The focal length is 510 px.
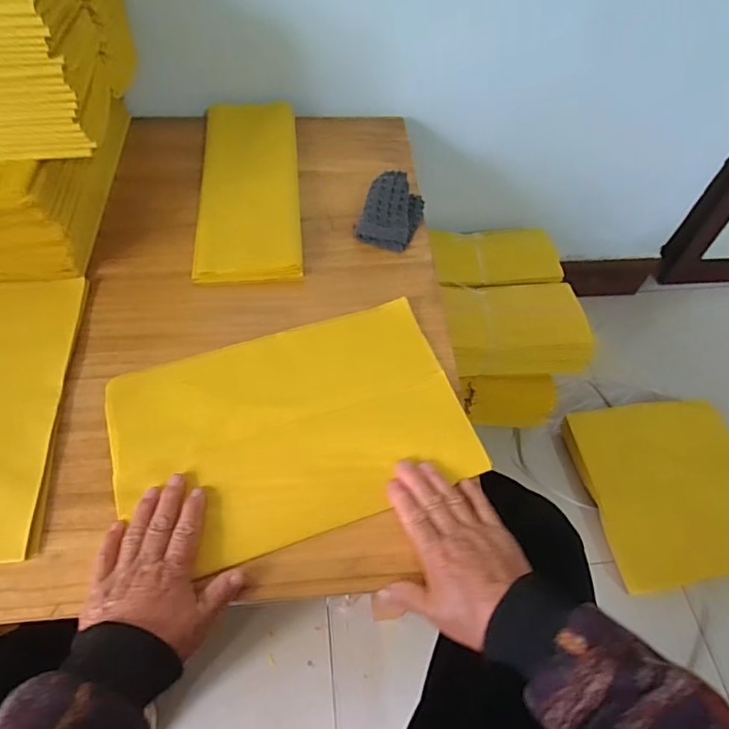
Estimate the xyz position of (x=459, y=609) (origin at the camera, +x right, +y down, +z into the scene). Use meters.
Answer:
(0.071, 0.182, 0.381)

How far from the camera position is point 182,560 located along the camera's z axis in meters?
0.396

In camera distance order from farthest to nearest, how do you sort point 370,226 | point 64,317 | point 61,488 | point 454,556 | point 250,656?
point 250,656, point 370,226, point 64,317, point 61,488, point 454,556

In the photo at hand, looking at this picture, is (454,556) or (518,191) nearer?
(454,556)

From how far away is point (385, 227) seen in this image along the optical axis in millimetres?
619

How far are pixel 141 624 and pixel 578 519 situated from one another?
0.783 meters

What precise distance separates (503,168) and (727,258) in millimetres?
539

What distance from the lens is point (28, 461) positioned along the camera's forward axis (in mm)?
453

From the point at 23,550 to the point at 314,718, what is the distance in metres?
0.534

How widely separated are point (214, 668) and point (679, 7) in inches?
50.16

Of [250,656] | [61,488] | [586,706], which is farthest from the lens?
[250,656]

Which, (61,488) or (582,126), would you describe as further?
(582,126)

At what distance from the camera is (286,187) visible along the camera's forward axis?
645 millimetres

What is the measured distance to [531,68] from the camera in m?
1.015

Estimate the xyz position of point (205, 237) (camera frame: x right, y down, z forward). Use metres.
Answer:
(-0.183, -0.147, 0.592)

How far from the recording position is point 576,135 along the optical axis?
40.89 inches

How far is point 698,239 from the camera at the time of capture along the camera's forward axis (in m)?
1.118

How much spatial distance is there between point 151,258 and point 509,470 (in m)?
0.711

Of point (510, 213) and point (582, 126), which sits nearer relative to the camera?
point (582, 126)

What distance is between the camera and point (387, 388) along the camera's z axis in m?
0.506

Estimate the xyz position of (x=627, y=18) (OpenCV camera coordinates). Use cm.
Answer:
(45.6, -60.1, 89.1)

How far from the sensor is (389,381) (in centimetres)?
51.0

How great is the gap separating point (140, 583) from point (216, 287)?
323 mm
